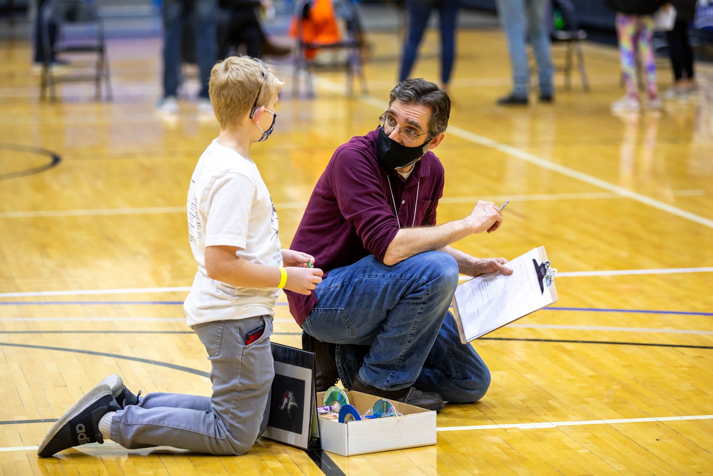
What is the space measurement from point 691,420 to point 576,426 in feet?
1.07

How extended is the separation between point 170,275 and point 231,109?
3.27m

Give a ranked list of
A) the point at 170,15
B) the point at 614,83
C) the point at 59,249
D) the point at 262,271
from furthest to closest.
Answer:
1. the point at 614,83
2. the point at 170,15
3. the point at 59,249
4. the point at 262,271

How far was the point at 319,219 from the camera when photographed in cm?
513

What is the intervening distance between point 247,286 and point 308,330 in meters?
0.73

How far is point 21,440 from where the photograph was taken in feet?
15.8

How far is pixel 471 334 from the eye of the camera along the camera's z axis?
5.13 metres

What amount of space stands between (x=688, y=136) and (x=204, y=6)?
411 centimetres

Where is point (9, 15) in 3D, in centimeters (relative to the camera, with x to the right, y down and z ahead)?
(-542, -346, 2898)

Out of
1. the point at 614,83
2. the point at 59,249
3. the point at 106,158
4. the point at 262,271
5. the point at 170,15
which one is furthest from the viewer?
the point at 614,83

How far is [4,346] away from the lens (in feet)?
20.2

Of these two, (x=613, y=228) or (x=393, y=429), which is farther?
(x=613, y=228)

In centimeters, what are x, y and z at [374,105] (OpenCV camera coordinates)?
(15, -113, 1587)

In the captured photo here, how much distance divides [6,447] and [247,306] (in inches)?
29.8

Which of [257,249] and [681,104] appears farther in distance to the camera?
[681,104]

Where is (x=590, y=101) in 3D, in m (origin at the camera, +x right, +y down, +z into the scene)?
(2.09, -1.22, 16.62)

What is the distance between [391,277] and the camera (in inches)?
191

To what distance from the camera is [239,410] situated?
455 cm

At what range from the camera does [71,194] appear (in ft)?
34.0

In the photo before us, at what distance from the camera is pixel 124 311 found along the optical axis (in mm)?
6883

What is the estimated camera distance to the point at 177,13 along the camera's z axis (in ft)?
48.8

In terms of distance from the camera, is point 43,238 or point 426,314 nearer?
point 426,314

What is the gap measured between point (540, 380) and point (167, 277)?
7.87ft
